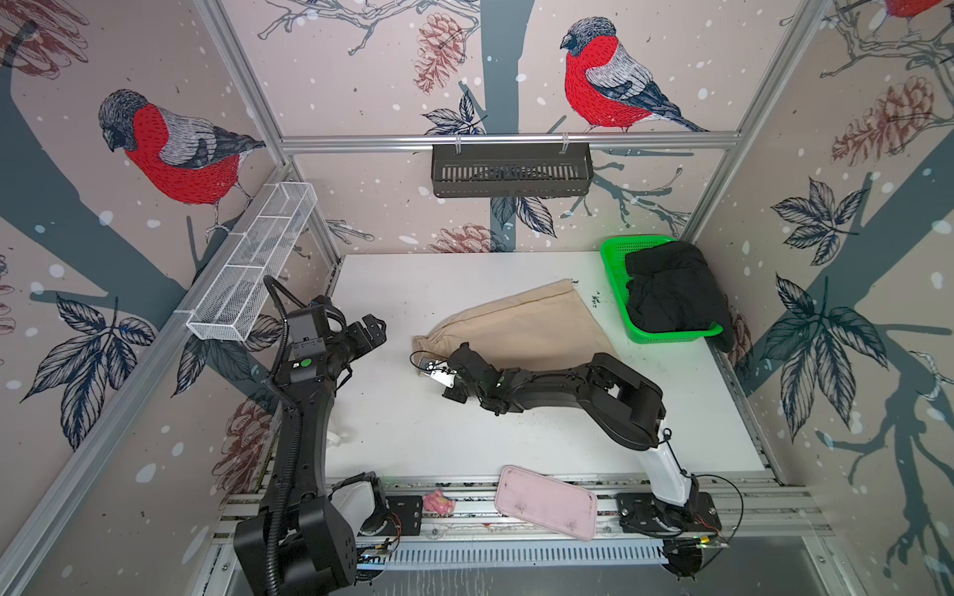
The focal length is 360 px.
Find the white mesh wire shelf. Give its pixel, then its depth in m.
(230, 307), 0.711 m
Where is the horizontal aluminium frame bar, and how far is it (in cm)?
(447, 142), 91.9 cm
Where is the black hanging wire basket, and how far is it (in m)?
(474, 170), 0.953 m
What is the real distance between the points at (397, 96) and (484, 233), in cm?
48.8
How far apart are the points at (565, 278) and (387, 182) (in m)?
0.623
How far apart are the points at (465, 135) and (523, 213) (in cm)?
31.3
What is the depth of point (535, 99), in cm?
89.9
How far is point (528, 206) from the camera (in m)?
1.139
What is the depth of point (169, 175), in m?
0.652
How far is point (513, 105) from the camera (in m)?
0.904
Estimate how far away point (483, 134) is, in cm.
95.6
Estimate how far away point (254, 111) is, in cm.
85.8
